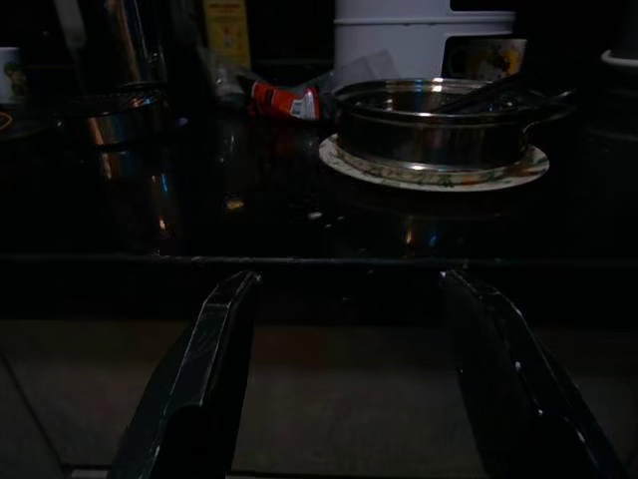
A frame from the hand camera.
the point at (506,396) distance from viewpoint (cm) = 7
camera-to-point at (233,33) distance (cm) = 62
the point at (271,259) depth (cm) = 23
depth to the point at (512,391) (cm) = 7
